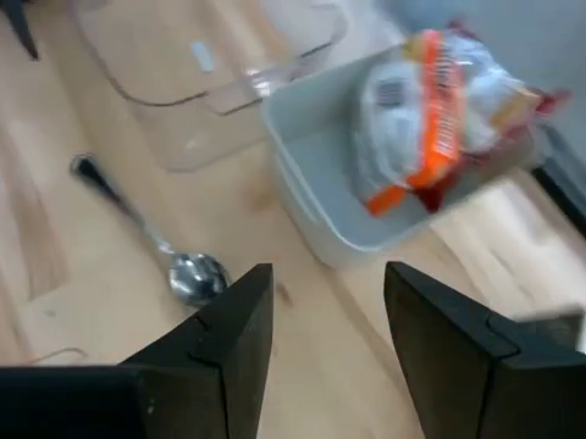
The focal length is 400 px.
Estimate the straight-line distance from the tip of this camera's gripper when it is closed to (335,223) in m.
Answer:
0.232

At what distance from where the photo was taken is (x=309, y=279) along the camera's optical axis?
0.322m

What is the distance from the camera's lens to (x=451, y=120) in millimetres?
272

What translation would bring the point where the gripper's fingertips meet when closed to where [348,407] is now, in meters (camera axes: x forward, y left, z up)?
(0.181, -0.028, -0.121)

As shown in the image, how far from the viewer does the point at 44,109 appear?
34.3 cm

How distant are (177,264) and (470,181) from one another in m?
0.245

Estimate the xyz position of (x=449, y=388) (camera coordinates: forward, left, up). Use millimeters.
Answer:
(71, -28, -31)

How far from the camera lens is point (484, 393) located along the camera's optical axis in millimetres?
60

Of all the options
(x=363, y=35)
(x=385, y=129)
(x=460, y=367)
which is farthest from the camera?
(x=363, y=35)

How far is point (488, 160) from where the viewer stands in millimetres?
311

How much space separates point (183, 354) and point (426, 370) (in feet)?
0.161

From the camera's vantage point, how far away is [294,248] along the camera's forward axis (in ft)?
1.085

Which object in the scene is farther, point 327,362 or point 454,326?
point 327,362

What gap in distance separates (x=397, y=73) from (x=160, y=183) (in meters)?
0.207

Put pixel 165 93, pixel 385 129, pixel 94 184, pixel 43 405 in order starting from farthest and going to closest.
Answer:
1. pixel 165 93
2. pixel 94 184
3. pixel 385 129
4. pixel 43 405

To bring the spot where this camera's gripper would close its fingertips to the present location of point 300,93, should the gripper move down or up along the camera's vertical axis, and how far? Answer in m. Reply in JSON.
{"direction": "up", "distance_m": 0.115}

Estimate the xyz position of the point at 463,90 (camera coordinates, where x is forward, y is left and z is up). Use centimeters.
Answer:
(28.1, -12.3, 9.3)

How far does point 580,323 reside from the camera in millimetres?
257

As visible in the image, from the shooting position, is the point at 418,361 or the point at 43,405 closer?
the point at 43,405

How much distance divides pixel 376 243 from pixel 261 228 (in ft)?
0.323

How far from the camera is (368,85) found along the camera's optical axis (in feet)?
0.995

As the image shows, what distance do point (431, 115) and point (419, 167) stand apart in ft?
0.131

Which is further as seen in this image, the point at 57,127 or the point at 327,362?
the point at 57,127

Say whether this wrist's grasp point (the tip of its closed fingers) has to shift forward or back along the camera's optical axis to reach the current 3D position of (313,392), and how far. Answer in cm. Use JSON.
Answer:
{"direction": "forward", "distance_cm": 18.2}

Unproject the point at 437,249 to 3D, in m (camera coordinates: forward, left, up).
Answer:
(0.349, -0.128, -0.026)

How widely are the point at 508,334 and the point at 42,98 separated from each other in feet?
1.314

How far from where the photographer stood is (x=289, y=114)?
322 mm
